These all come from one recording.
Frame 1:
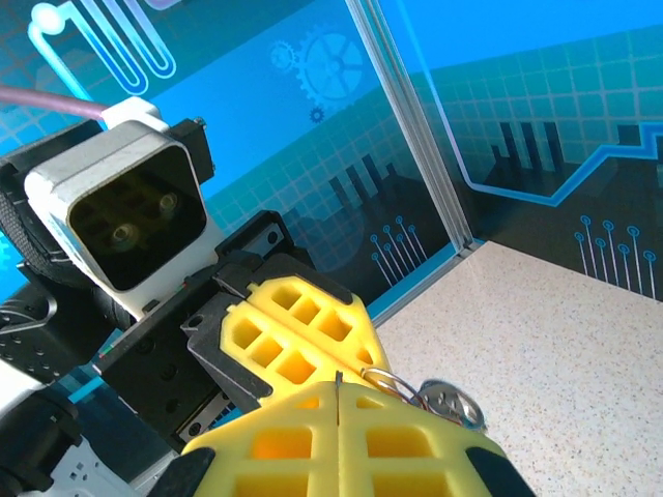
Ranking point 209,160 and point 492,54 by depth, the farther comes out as point 492,54.
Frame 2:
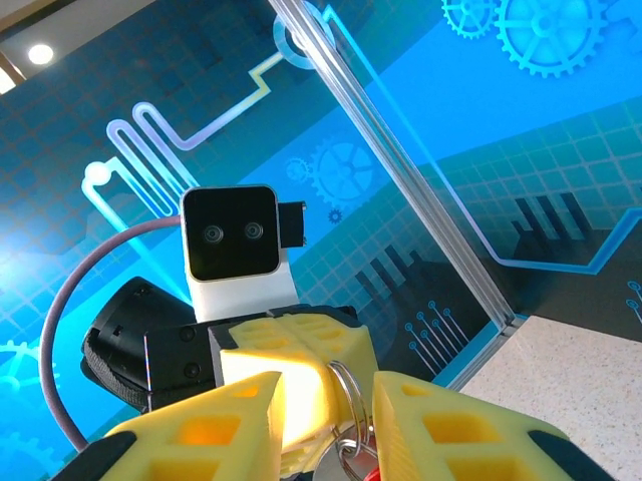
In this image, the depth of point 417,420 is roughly 0.068 m.
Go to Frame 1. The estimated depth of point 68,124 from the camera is 0.637 m.
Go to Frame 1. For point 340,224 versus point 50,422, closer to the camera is point 50,422.
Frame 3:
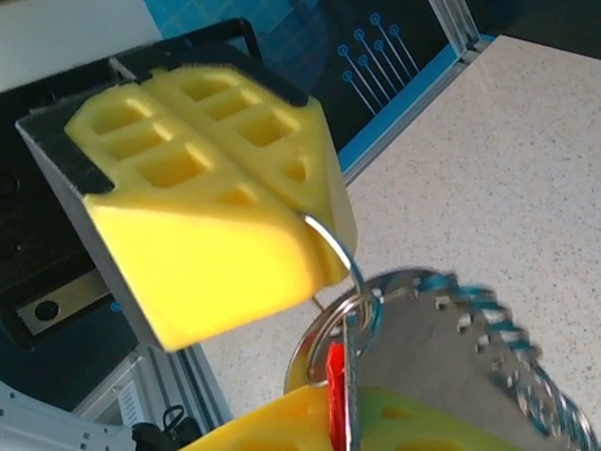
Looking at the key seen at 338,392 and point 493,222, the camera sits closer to the key seen at 338,392.
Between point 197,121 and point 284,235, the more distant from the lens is point 197,121.
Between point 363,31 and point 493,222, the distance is 0.389 m.
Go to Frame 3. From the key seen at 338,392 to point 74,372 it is 0.924 m.
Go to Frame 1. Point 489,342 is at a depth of 0.700 m.
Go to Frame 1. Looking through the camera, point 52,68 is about 0.605 m away.
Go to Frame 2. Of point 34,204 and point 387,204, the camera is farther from point 387,204.
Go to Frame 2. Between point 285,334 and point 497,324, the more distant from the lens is point 497,324.
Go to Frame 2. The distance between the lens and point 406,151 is 0.807 m.
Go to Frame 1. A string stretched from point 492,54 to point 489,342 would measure 0.462 m.
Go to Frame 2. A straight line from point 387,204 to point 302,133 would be 0.231 m long.
